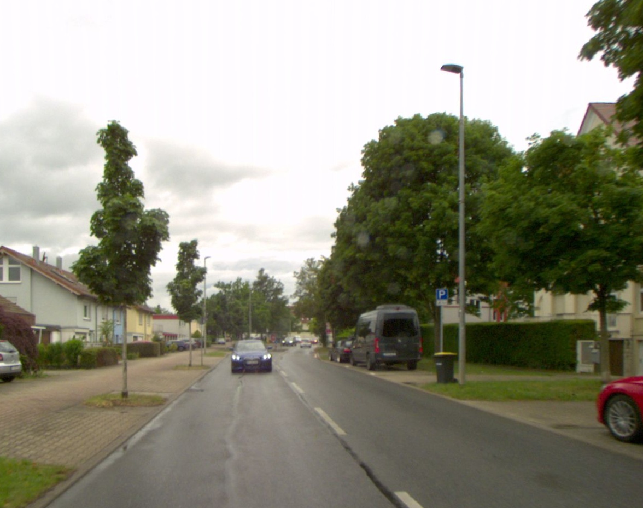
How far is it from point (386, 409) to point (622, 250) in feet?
20.9

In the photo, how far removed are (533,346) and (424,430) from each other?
17.8m

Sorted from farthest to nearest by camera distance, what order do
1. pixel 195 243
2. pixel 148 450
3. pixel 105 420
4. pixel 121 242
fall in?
pixel 195 243 → pixel 121 242 → pixel 105 420 → pixel 148 450

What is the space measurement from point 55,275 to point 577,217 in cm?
3473

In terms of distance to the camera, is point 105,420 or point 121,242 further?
point 121,242

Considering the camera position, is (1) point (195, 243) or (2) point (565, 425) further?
(1) point (195, 243)

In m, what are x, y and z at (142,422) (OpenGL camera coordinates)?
(-3.58, -3.28, -9.04)

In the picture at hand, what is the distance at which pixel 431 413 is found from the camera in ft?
34.9

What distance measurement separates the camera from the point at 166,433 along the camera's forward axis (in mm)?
8181

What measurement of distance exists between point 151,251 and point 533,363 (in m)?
19.7

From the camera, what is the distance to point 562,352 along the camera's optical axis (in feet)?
73.6

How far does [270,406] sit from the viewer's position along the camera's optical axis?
11250 mm

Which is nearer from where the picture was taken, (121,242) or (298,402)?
(121,242)

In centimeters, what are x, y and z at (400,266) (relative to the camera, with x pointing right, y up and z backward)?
(393, -76, -2815)

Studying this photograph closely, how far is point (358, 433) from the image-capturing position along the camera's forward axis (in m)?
8.35

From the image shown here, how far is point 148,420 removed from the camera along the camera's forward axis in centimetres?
931

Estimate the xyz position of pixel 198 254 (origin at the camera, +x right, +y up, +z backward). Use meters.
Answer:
(-6.54, 0.02, -25.44)

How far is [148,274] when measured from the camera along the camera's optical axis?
11353 mm

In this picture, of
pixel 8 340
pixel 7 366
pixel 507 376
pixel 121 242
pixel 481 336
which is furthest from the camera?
pixel 481 336

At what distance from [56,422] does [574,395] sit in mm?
12395

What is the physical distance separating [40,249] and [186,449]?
119 feet

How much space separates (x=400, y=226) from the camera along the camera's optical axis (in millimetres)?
23166

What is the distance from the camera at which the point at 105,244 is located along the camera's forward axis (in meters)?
10.7
